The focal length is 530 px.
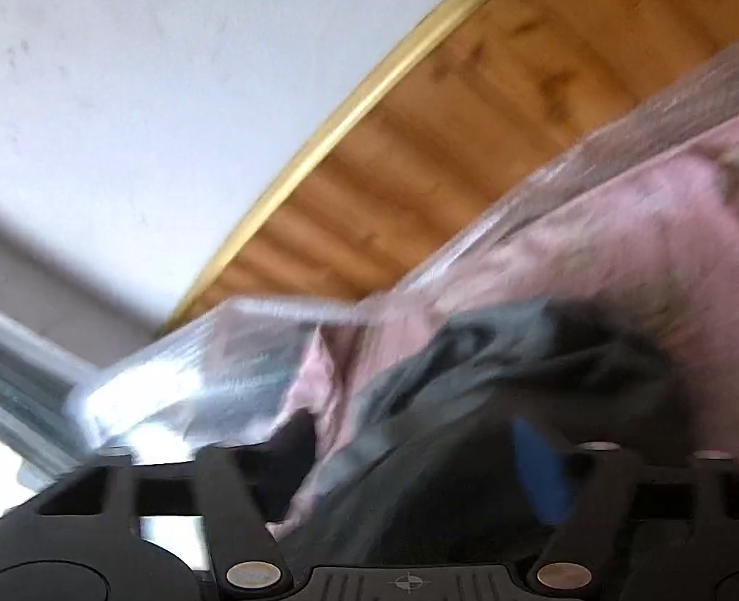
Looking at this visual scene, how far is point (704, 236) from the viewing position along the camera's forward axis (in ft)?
1.05

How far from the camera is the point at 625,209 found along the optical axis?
1.243 ft

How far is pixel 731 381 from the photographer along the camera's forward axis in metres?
0.26

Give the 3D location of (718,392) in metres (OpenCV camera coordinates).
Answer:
(0.207, 0.052, 0.260)

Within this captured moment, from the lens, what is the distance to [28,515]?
0.07m

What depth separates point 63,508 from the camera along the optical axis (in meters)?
0.08

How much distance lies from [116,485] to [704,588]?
0.297ft

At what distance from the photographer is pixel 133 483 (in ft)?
0.27

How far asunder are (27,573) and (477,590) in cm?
6.0

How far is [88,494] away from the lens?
81 mm

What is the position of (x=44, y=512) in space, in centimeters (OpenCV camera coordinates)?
(-5.6, 3.4, 7.2)

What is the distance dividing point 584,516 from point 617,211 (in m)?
0.37

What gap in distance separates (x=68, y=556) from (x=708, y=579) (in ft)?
0.28

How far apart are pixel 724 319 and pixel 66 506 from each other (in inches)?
13.62

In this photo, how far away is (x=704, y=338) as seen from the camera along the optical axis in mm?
287

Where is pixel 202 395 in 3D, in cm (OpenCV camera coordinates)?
(-26.8, 14.7, 80.3)

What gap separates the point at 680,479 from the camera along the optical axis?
0.08 metres

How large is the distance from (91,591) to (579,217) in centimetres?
43.0
